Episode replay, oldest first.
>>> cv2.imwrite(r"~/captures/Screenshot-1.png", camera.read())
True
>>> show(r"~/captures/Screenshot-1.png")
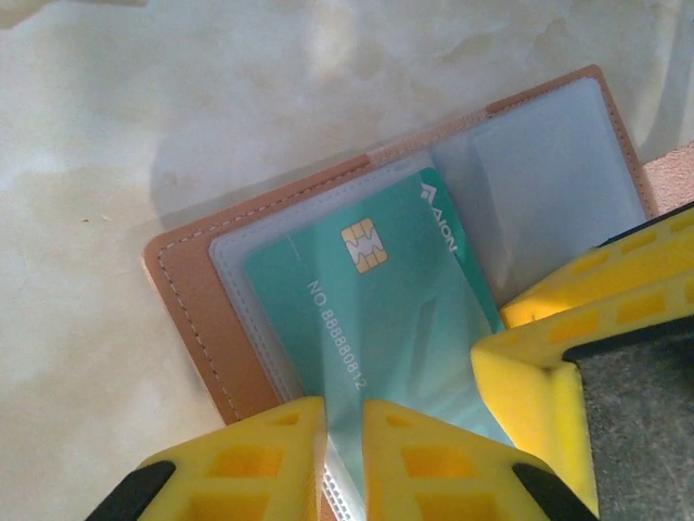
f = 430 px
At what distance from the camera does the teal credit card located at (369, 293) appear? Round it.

~10 cm.

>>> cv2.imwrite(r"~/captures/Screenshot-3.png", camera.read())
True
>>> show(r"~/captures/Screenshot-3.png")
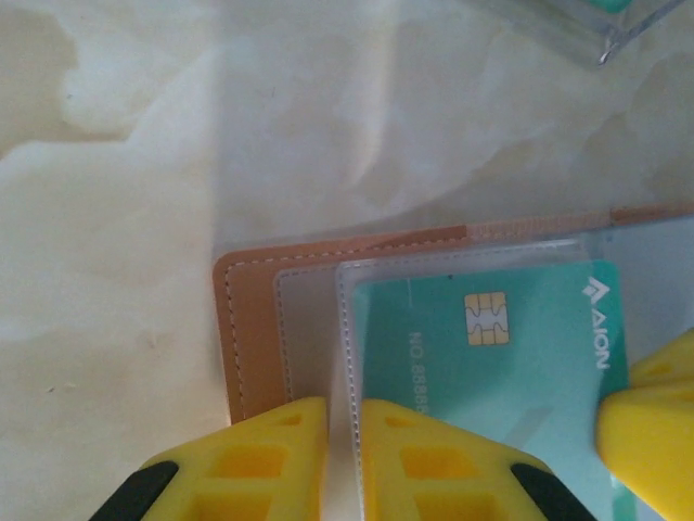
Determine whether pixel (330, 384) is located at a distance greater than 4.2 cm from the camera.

Yes.

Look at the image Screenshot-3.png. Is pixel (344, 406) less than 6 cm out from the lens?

No.

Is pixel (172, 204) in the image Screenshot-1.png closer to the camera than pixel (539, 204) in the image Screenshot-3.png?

Yes.

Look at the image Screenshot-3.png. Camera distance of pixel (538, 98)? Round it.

~11 cm.

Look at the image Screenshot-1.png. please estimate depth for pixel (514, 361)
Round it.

~8 cm.

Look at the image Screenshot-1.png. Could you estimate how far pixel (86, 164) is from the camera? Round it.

~9 cm.

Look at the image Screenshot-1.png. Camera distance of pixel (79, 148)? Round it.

~9 cm.

